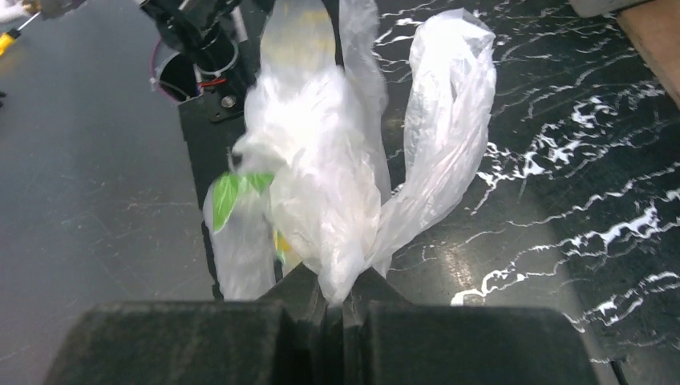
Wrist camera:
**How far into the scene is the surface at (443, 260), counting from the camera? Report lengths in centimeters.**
About 37.3 centimeters from the camera.

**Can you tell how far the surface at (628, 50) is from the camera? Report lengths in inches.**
About 16.1 inches from the camera.

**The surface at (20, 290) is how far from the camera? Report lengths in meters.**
Looks like 0.454 meters.

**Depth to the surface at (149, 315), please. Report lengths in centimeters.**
The depth is 3.3 centimeters.

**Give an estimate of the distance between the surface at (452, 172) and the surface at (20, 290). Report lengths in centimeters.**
Around 58.9 centimeters, point to point.

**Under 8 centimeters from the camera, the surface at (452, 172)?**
No

